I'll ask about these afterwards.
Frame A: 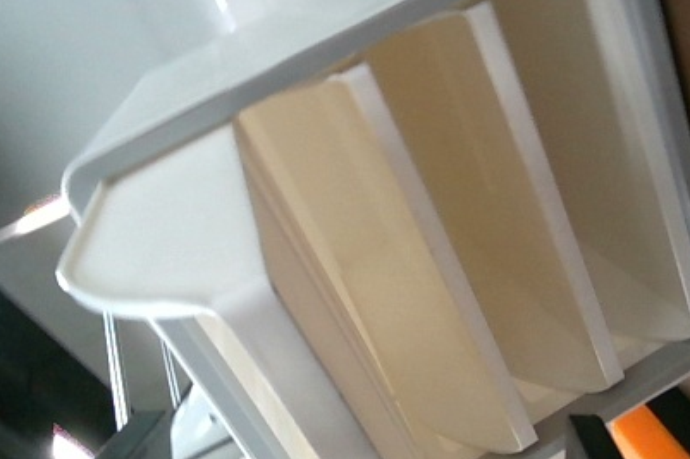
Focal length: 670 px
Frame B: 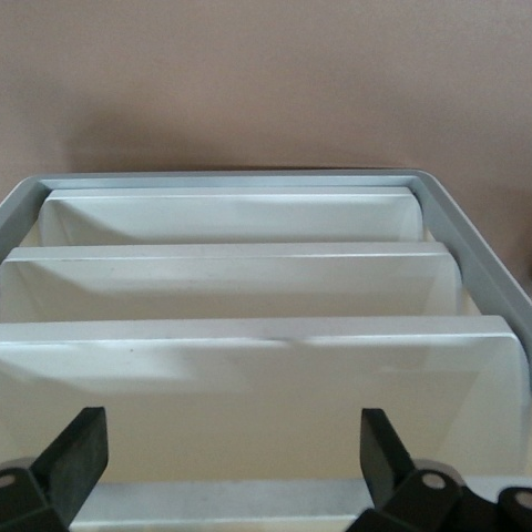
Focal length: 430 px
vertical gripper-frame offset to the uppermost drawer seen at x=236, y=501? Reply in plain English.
The gripper's vertical error to the uppermost drawer seen at x=236, y=501, expressed in its own frame, is 0.9 centimeters down.
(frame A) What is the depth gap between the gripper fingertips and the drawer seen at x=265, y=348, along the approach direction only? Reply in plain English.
Looking down the gripper's axis, the fingertips are behind the drawer seen at x=265, y=348 by 1.1 centimeters.
